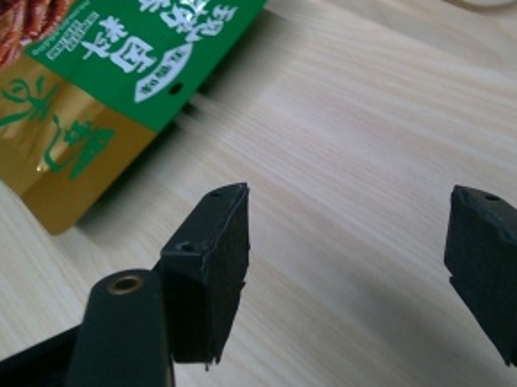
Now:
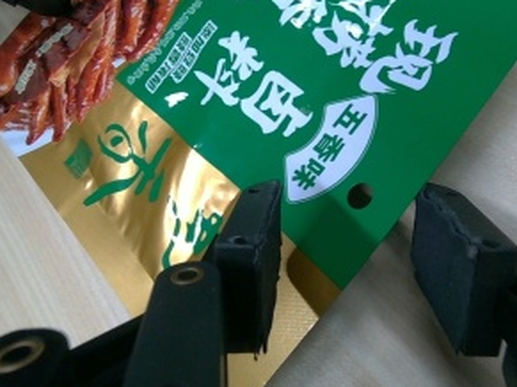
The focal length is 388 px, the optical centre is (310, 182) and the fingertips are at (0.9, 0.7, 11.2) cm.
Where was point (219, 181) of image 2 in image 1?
[91, 102]
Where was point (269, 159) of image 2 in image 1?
[127, 85]
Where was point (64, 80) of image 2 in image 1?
out of view
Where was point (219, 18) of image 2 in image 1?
[100, 10]
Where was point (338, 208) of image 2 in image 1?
[163, 97]
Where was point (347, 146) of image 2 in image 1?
[173, 69]
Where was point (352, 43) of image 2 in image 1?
[185, 20]
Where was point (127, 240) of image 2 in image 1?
[17, 149]
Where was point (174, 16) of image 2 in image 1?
[70, 11]
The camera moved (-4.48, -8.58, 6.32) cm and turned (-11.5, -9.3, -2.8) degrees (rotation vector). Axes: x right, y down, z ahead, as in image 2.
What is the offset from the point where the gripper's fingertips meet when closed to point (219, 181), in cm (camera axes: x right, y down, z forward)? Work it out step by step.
Same point in image 1: (91, 102)
Lens distortion: small
Corrected for the turn = (91, 102) rotated by (11.5, 9.3, 2.8) degrees = (163, 16)
Disparity in y = 16 - 181 = -165 px
Pixels from centre = 16 - 182 = -166 px
Depth = (focal length × move down - pixels from centre × move ahead) / disparity = (388 × (-8.58) - (-166) × 6.32) / (-165) = (-3329.04 - (-1049.12)) / (-165) = -2279.92 / (-165) = 13.8 cm
Right of the camera = (x - centre x) × depth / focal length = (219 - 310) × 13.8 / 388 = -3.2 cm
Down from the camera = (y - centre y) × depth / focal length = (181 - 182) × 13.8 / 388 = 0.0 cm
Offset = (right, down, depth) - fingertips = (-3.2, 0.0, 13.8) - (0.9, 0.7, 11.2) = (-4.1, -0.7, 2.6) cm
Between the fingers? no
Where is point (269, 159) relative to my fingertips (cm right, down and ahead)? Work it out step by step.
Same point in image 1: (127, 85)
Lens distortion: small
Corrected for the turn = (127, 85) rotated by (11.5, 9.3, 2.8) degrees = (196, -2)
Disparity in y = -2 - 159 = -161 px
Pixels from centre = -2 - 182 = -184 px
Depth = (focal length × move down - pixels from centre × move ahead) / disparity = (388 × (-8.58) - (-184) × 6.32) / (-161) = (-3329.04 - (-1162.88)) / (-161) = -2166.16 / (-161) = 13.5 cm
Right of the camera = (x - centre x) × depth / focal length = (269 - 310) × 13.5 / 388 = -1.4 cm
Down from the camera = (y - centre y) × depth / focal length = (159 - 182) × 13.5 / 388 = -0.8 cm
Offset = (right, down, depth) - fingertips = (-1.4, -0.8, 13.5) - (0.9, 0.7, 11.2) = (-2.3, -1.5, 2.3) cm
Between the fingers? no
